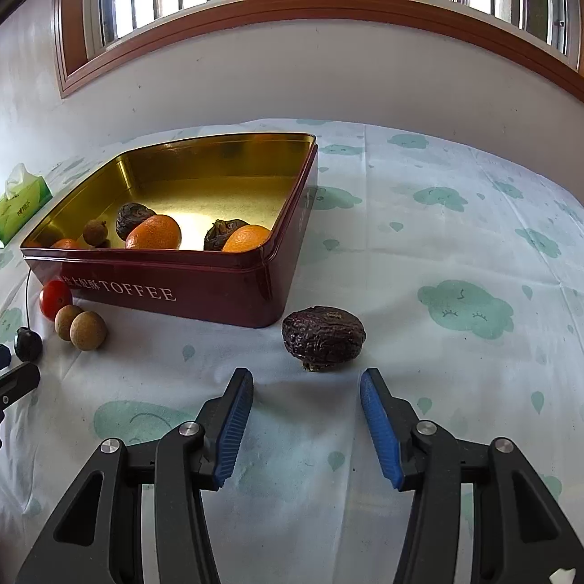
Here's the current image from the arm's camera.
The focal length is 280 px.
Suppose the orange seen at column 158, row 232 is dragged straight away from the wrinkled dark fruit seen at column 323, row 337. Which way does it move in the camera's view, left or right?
left
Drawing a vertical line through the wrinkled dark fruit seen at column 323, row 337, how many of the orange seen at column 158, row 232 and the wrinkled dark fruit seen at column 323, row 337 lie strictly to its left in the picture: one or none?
one
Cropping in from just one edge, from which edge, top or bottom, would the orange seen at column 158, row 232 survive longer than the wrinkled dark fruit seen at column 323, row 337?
bottom
